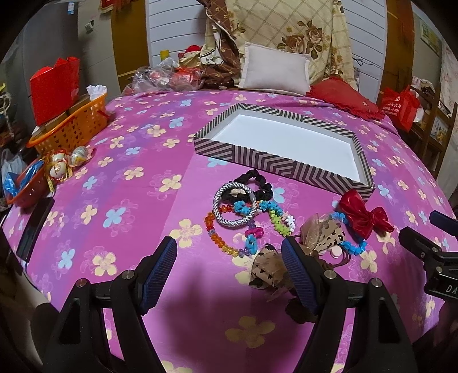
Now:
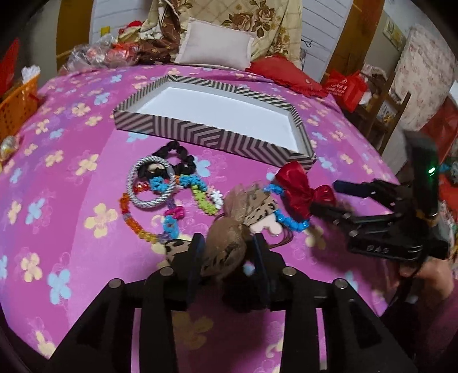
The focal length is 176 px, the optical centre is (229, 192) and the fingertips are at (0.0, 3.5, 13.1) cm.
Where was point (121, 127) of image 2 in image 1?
[201, 152]
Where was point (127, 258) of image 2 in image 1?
[210, 267]
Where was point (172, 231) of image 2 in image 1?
[252, 248]
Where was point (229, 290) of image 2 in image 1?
[290, 301]
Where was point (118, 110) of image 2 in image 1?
[198, 137]
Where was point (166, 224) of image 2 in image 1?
[248, 241]
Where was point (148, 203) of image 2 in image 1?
[232, 223]
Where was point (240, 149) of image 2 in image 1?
[310, 179]
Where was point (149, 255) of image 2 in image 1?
[230, 266]
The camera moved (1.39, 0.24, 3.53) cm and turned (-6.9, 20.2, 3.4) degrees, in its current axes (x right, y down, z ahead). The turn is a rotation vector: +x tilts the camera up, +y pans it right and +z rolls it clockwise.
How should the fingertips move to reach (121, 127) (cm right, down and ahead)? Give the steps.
Match in image 1: (201, 152)
Lens distortion: too large to triangulate
Depth ≈ 23.2 cm
Right of the camera ≈ -17.5 cm
Down from the camera ≈ -10.6 cm
From the fingertips = (right, down, depth) − fingertips = (-17.5, -10.6, 23.2) − (0.0, 3.5, 13.1) = (-17.5, -14.1, 10.1) cm
Between the fingers? no
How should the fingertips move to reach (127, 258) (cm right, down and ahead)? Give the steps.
Match in image 1: (210, 267)
Lens distortion: too large to triangulate
Depth ≈ 13.4 cm
Right of the camera ≈ -9.3 cm
Down from the camera ≈ 6.0 cm
From the fingertips = (right, down, depth) − fingertips = (-9.3, 6.0, 13.4) − (0.0, 3.5, 13.1) = (-9.3, 2.5, 0.3) cm
Between the fingers? no
